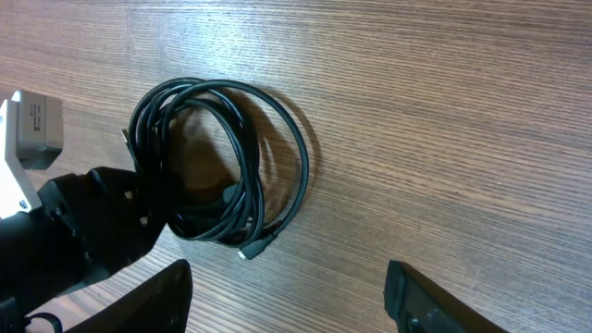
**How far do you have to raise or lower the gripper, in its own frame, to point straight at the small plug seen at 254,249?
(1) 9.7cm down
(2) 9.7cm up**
(1) 9.7cm down

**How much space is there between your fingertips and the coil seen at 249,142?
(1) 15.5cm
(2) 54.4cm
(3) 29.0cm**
(1) 15.5cm

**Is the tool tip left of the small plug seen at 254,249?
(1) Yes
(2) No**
(2) No

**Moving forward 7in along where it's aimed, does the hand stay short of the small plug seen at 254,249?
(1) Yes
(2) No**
(2) No

